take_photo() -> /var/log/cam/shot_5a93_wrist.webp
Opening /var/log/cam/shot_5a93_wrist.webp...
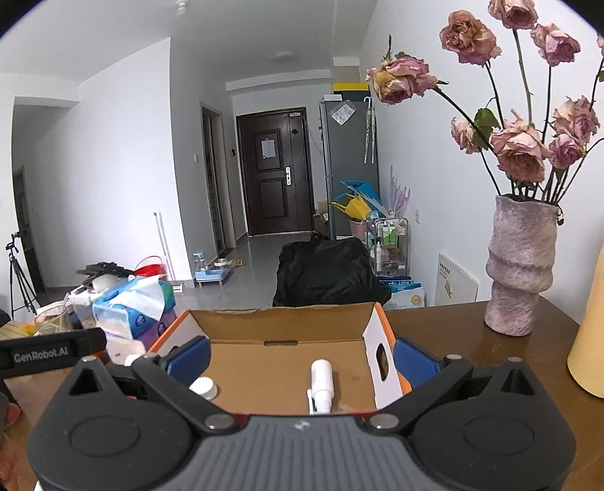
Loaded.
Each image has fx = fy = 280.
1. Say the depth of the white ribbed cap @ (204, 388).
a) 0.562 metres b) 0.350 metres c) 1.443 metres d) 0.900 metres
b) 0.350 metres
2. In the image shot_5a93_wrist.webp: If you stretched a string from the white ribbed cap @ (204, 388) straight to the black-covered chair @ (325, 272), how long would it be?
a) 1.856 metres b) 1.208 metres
b) 1.208 metres
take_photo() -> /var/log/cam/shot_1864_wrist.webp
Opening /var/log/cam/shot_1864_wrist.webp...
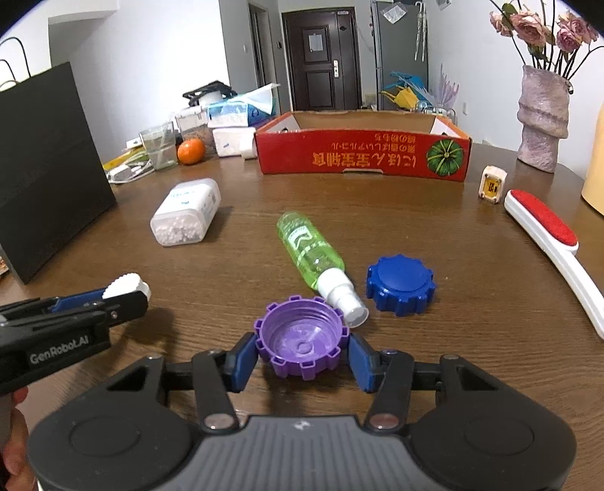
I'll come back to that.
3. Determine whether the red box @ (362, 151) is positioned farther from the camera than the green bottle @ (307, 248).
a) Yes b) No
a) Yes
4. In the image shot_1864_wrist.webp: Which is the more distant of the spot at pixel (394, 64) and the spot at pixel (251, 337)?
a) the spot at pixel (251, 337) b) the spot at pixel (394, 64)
b) the spot at pixel (394, 64)
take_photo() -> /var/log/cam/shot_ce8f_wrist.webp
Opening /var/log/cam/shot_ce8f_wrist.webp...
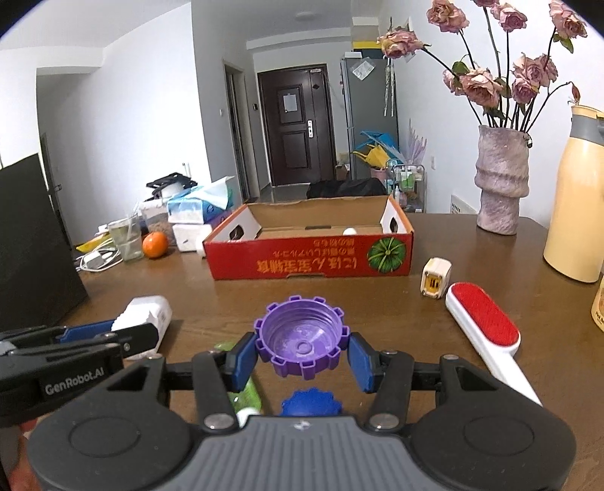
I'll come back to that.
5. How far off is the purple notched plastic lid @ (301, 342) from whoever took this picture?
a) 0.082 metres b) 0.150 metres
b) 0.150 metres
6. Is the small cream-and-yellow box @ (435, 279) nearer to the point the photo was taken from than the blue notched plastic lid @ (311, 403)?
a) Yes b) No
b) No
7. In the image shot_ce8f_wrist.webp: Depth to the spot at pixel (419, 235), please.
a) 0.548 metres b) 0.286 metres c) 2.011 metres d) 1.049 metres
a) 0.548 metres
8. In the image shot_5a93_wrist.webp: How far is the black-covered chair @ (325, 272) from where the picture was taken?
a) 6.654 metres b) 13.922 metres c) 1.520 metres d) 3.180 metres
c) 1.520 metres
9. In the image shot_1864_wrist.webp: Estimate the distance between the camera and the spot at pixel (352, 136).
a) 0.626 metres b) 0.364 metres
b) 0.364 metres
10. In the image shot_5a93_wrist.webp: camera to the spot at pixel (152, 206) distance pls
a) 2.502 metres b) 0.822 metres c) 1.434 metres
a) 2.502 metres
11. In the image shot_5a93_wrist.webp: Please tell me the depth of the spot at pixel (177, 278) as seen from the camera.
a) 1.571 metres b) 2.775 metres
b) 2.775 metres
